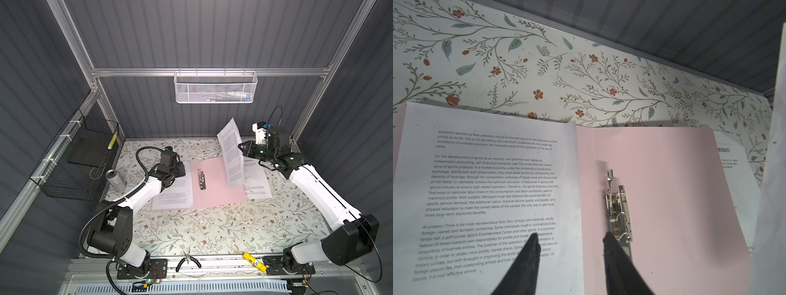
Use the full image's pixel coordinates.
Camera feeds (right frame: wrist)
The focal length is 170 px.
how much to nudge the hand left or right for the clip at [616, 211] Right 6.8 cm
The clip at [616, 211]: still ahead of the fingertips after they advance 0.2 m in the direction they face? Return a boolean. False
